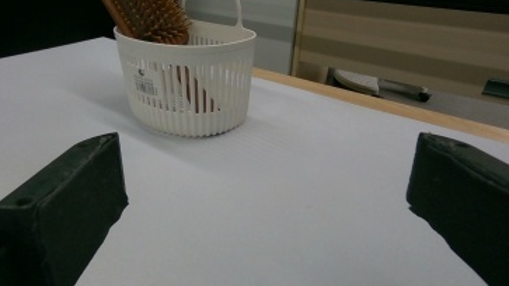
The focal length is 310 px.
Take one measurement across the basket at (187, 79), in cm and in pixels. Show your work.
Actual size ≈ 14.4 cm
Edges: (122, 72), (254, 44)
Apparent size = sqrt((254 - 122)^2 + (72 - 44)^2) = 135 px
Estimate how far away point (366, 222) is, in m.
0.231
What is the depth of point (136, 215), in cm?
23.1
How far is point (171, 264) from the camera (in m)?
0.195
